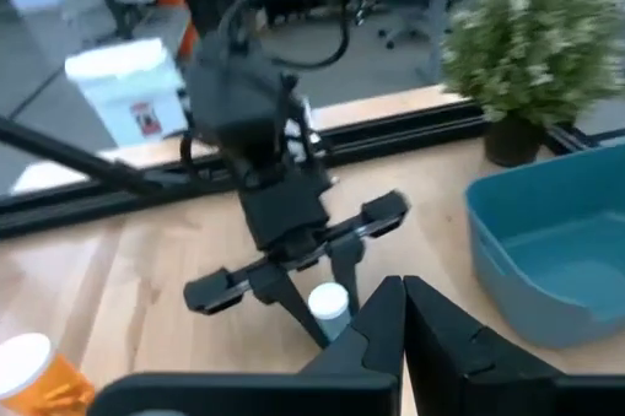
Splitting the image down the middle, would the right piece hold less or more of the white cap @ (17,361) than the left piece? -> less
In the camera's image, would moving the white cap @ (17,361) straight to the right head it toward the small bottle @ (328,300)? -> yes
